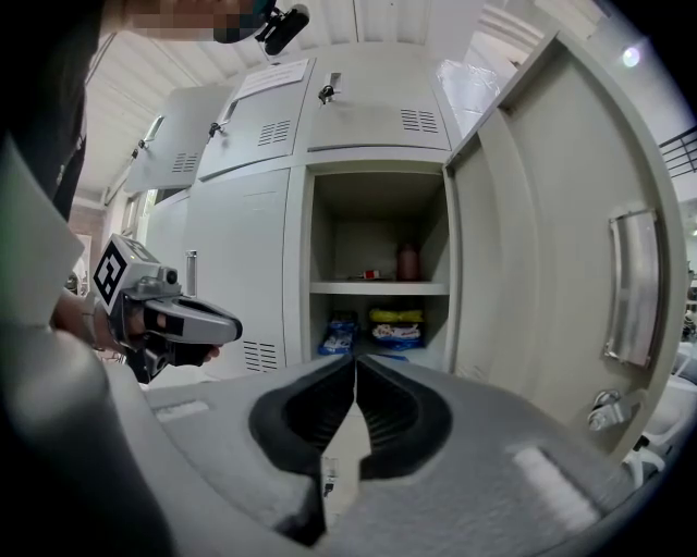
Along the viewing direction, how far away is the point at 294,281?
[A] 19 in
[B] 10 in
B
What's the camera depth reading for the shelf near 378,288?
[A] 7 in
[B] 12 in
[C] 18 in
[D] 5 in
B
Depth estimate for the blue packet near 340,336, please.
[A] 19 in
[B] 11 in
A
Which is the closer of the two, the point at 441,274 or the yellow packet near 398,317?
[A] the point at 441,274
[B] the yellow packet near 398,317
A
What's the depth to the point at 441,138?
[A] 9 in
[B] 2 in
[C] 5 in
A
Give me the range from the camera to the brown jar near 408,262.
[A] 22 in
[B] 13 in
A
How far is the point at 246,233 away from the point at 246,151?
[A] 7 in
[B] 3 in
[C] 5 in
[D] 11 in
A
Checking: how far is the point at 246,151 from my camera right now?
[A] 6 in
[B] 10 in
B
